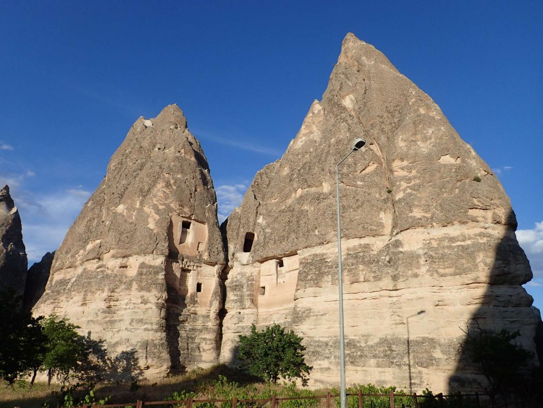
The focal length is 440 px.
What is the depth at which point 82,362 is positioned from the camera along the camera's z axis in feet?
86.4

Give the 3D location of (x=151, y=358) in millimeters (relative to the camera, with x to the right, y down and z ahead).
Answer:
(-7068, 9096, 26094)

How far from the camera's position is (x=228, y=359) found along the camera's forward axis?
1137 inches

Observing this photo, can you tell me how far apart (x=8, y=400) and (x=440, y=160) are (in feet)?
84.7

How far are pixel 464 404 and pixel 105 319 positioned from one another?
2075 centimetres

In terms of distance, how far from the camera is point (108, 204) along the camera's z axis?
3372 centimetres

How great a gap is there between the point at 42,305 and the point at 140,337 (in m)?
11.1

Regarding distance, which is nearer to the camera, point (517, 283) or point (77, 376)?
point (517, 283)

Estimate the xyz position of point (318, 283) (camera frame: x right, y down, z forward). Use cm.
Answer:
(263, 448, 2488)

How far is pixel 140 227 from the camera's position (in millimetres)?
30172

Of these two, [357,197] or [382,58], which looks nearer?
[357,197]

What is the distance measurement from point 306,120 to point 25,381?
81.5 feet

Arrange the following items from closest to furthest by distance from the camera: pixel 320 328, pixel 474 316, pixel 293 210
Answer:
1. pixel 474 316
2. pixel 320 328
3. pixel 293 210

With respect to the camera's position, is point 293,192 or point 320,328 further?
point 293,192

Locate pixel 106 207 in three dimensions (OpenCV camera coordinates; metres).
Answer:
(-12.70, 0.31, 34.09)

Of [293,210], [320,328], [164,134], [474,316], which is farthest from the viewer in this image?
[164,134]

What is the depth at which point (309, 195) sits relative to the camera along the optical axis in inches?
1103

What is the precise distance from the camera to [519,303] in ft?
64.8

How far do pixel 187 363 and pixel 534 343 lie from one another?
1944cm

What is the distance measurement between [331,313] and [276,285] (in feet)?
20.2

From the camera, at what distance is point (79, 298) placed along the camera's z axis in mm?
29453

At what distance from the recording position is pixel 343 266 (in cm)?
2395

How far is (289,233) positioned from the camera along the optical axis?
2827 centimetres
